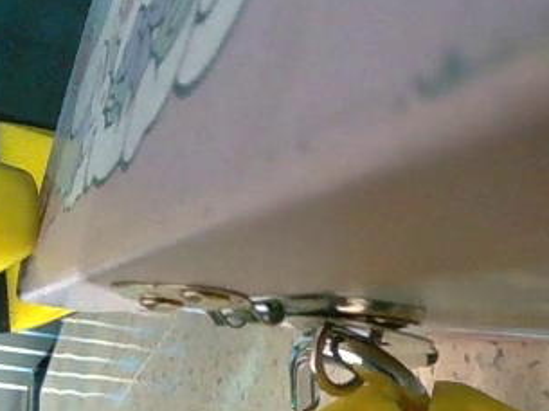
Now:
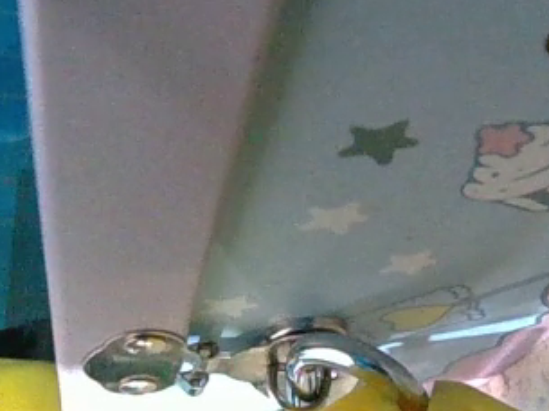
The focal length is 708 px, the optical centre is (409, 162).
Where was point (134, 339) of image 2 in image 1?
moved
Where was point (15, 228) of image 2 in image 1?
out of view
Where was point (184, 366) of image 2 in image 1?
moved
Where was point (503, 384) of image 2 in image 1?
out of view
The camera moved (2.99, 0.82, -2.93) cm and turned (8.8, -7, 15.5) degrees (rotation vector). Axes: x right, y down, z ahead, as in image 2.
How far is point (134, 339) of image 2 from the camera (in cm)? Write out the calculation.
Same point in image 1: it moved, so can't triangulate
Depth: about 9.0 cm
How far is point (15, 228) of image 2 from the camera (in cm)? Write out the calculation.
Same point in image 1: out of view, so can't triangulate
Depth: about 63.7 cm
